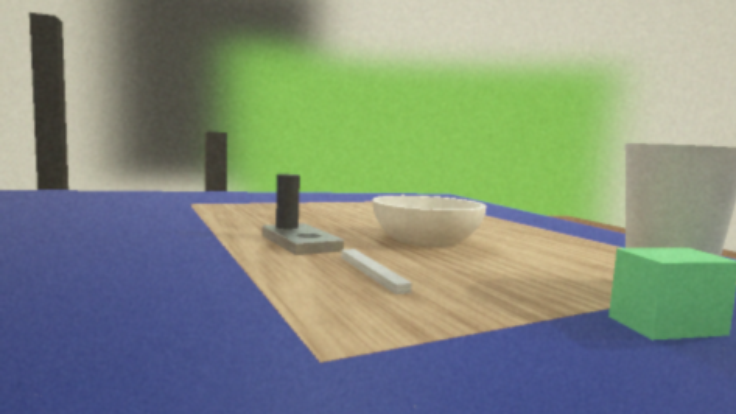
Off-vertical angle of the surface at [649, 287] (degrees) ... 0
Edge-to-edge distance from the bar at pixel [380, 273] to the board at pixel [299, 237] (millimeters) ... 18
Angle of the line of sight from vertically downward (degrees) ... 82
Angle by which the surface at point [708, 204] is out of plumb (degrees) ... 6
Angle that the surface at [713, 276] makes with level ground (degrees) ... 90
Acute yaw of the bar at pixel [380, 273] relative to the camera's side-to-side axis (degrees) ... 67
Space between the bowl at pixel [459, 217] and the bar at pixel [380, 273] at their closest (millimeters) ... 53
